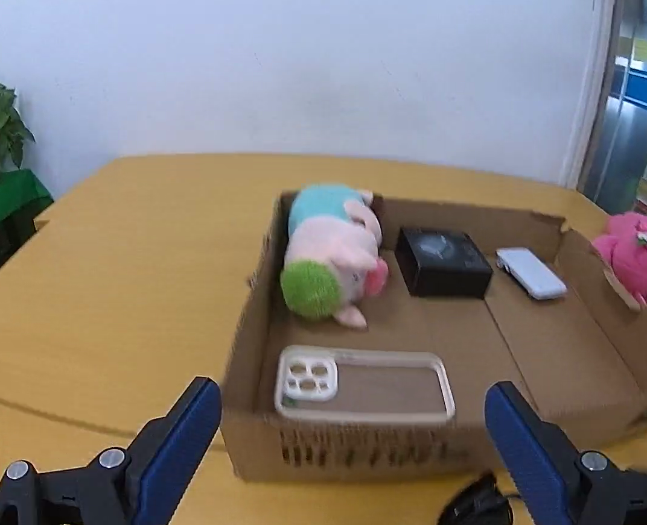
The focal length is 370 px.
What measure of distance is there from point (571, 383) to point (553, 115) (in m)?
0.854

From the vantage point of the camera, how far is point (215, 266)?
0.459 metres

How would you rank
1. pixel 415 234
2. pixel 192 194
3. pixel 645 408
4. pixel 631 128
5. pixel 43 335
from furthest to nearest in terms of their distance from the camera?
1. pixel 631 128
2. pixel 192 194
3. pixel 415 234
4. pixel 43 335
5. pixel 645 408

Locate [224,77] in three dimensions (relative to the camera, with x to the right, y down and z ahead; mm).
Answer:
(-243, -443, 786)

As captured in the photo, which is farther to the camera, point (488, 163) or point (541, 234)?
point (488, 163)

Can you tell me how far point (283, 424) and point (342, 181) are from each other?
2.059 ft

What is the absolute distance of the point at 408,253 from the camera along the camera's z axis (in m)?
0.432

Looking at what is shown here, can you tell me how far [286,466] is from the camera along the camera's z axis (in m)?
0.212

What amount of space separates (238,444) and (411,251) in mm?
299

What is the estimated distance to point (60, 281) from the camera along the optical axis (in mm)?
403

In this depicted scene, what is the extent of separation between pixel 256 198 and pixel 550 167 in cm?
85.0

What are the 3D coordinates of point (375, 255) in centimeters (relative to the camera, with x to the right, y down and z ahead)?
(5.1, -0.7, 35.7)

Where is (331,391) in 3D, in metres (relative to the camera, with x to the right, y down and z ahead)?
(0.006, 0.107, 0.294)

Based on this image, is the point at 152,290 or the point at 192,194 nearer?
the point at 152,290

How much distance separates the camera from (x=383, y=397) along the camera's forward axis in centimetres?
29.3

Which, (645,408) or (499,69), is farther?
(499,69)

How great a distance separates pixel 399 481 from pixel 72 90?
3.610ft

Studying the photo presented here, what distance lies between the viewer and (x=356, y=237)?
1.145 ft

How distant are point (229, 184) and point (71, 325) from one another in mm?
433

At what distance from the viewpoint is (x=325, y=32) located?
2.424 feet

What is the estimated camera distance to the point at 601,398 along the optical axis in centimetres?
28.2

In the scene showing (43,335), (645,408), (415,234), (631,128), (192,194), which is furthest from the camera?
(631,128)

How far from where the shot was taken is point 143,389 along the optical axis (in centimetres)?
28.8
